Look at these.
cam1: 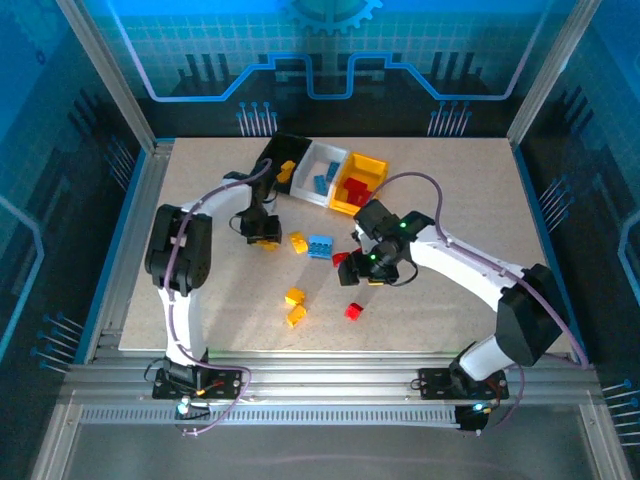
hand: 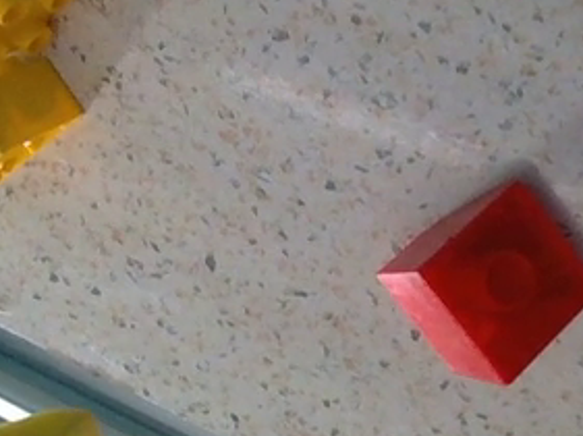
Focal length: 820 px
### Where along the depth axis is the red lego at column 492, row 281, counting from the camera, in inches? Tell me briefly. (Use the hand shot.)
Looks like 6.9 inches.

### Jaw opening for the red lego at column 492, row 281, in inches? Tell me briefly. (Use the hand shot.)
1.6 inches or so.

